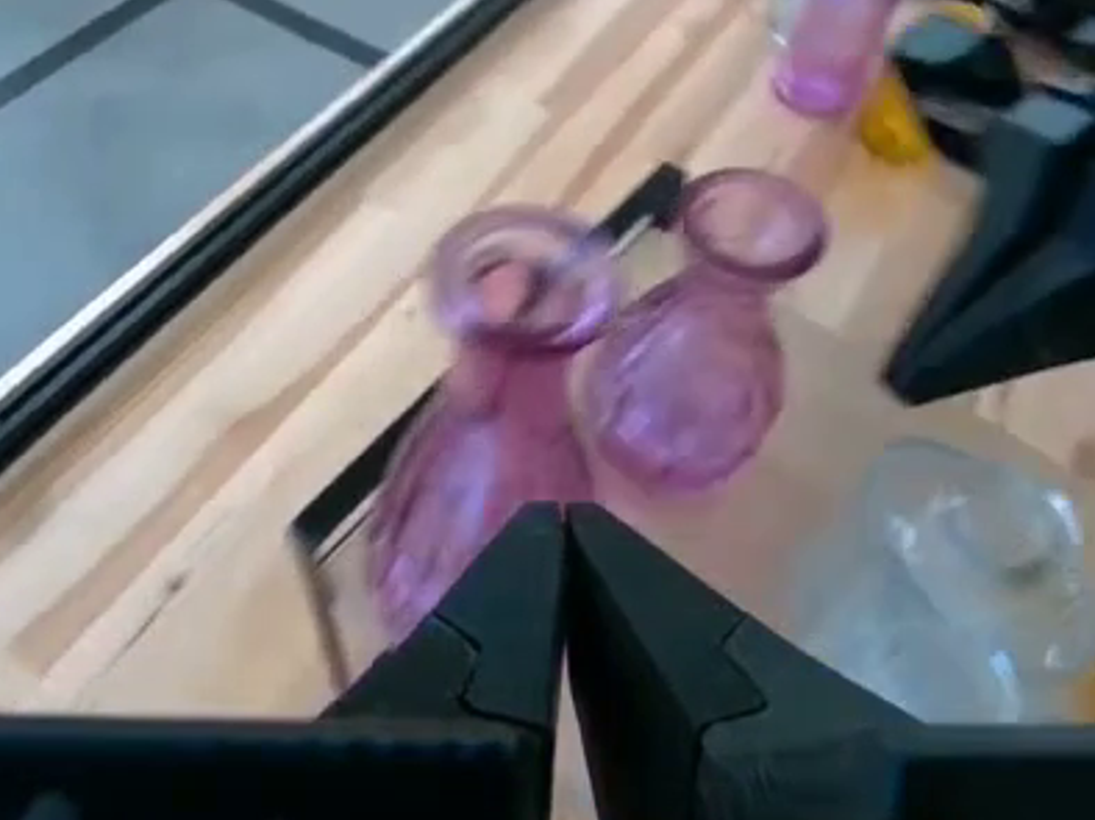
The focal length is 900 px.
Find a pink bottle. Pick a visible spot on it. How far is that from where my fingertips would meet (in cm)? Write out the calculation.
Where the fingertips would meet: at (572, 542), depth ≈ 11.0 cm
Pink bottle: at (685, 373), depth ≈ 24.4 cm
Ahead = object depth - fingertip depth = 24.4 - 11.0 = 13.4 cm
Right of the fingertips ≈ 4.3 cm
Down from the fingertips ≈ -2.2 cm
Straight-line distance = sqrt(ahead^2 + right^2 + down^2) = sqrt(13.4^2 + 4.3^2 + (-2.2)^2) = 14.2 cm
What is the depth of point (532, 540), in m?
0.092
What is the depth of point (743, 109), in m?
0.646
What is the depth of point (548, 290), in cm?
16.2
